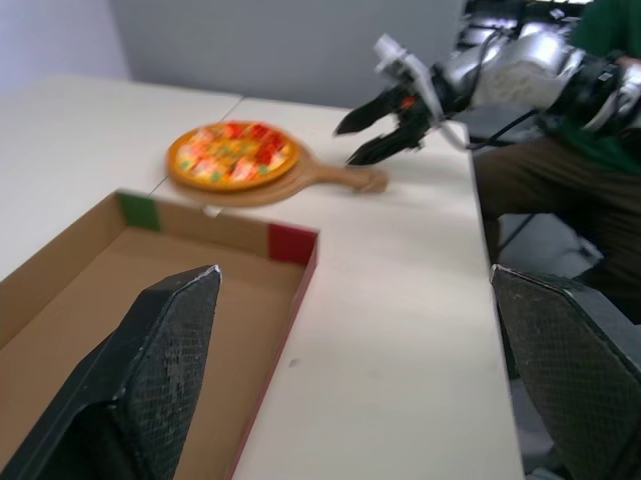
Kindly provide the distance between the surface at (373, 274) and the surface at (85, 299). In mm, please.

Roughly 260 millimeters.

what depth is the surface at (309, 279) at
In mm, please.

It's about 364 millimeters away.

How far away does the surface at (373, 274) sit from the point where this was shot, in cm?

That's 38.4 centimeters.

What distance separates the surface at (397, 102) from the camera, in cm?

Around 44.9 centimeters.

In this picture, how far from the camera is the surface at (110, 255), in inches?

Roughly 15.1 inches.

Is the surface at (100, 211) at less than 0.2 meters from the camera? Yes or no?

No.

